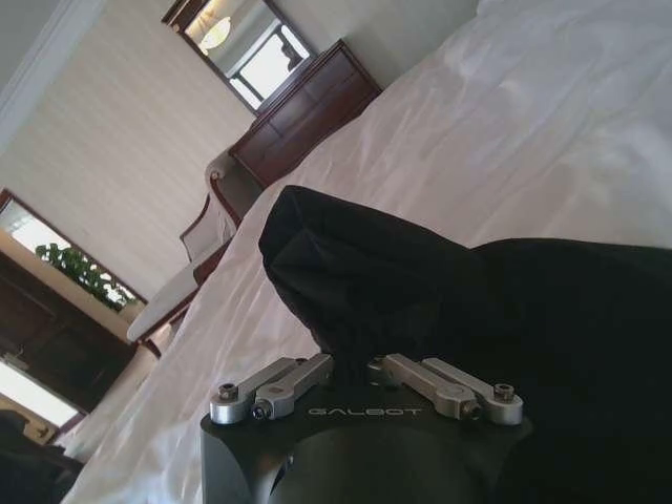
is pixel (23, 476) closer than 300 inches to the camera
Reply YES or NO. YES
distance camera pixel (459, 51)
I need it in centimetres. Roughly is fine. 99 centimetres
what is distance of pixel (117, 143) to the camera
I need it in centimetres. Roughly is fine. 363 centimetres
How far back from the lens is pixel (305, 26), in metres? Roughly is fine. 3.12 metres
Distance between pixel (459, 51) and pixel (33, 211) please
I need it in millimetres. 4450 millimetres
